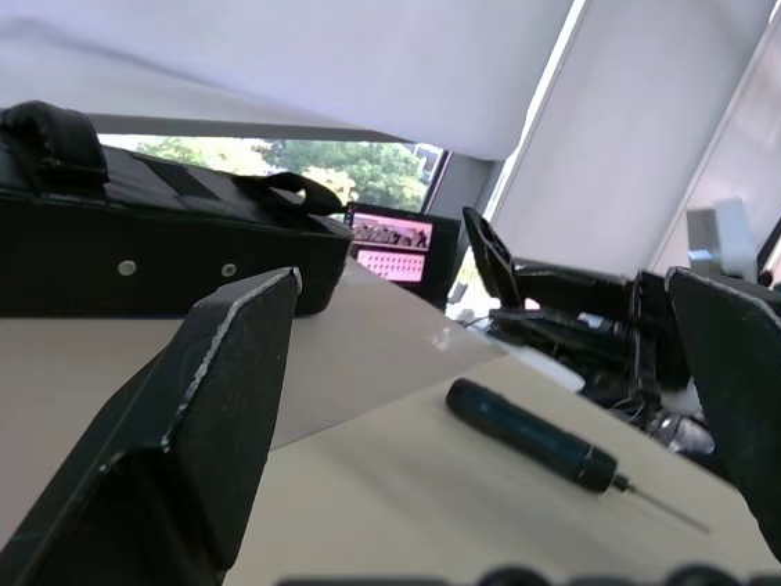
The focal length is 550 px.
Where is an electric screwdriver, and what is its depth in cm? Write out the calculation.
Location: (539, 438)
Endpoints: (568, 480), (589, 442)
Apparent size = √((589 - 568)² + (480 - 442)²) = 43 px
Real size ≈ 3.8 cm
Depth = focal length × real size / apparent size = 550 × 3.8 / 43 = 48.6 cm
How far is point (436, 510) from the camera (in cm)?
37.7
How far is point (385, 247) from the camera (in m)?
1.109
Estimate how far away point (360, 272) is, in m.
0.767
